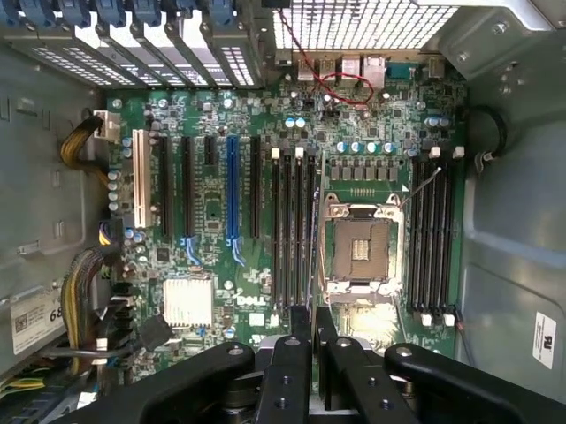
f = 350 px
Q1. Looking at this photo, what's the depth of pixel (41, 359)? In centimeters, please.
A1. About 27.2 cm from the camera.

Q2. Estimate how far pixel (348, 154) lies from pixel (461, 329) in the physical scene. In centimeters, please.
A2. They're about 18.8 cm apart.

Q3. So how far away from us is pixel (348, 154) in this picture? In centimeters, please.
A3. Pixel (348, 154) sits about 31.0 cm away.

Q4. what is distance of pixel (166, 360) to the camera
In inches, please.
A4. 13.1 in or so.

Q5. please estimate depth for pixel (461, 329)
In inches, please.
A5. The depth is 12.2 in.

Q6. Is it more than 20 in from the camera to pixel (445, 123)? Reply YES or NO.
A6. NO

